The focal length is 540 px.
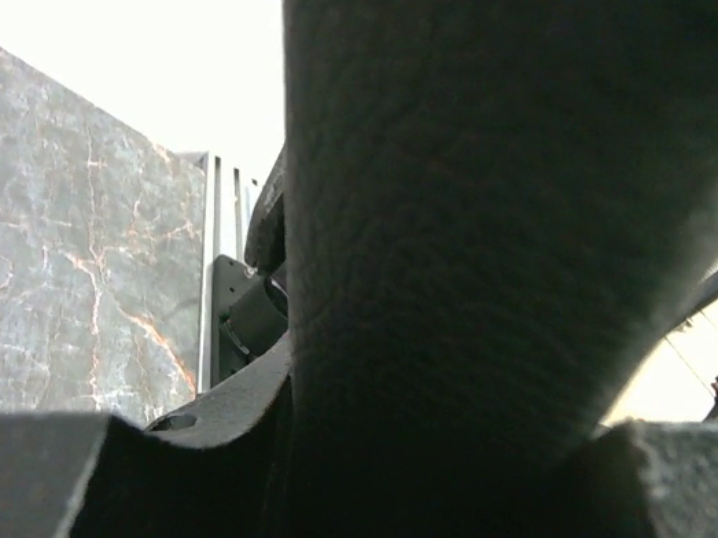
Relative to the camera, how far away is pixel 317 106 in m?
0.052

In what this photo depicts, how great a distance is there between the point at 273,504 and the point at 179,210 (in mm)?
539

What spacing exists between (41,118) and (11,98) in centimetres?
2.8

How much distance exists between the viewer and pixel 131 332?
418 mm

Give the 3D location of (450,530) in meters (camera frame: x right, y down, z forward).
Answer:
(0.013, 0.035, 0.074)

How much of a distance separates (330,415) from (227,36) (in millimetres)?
601

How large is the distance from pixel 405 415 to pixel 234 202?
0.629 metres

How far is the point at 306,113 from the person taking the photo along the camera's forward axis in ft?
0.177

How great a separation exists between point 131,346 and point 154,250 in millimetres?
118

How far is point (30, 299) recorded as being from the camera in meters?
0.374

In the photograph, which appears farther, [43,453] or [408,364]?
[408,364]

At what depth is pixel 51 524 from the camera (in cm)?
3.2

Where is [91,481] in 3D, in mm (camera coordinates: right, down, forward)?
(-17, 13, 35)

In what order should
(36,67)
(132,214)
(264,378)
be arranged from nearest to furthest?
(264,378) → (132,214) → (36,67)

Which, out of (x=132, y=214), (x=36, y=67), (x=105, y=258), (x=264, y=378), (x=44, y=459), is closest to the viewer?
(x=44, y=459)

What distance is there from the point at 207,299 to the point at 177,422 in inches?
17.65

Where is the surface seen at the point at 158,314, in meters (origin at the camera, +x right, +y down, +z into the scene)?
(-0.164, 0.037, 0.452)

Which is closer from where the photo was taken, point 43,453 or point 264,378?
point 43,453

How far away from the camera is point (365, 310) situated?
61mm

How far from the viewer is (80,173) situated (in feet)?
1.629

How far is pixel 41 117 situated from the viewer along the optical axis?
508mm

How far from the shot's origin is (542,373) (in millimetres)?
57
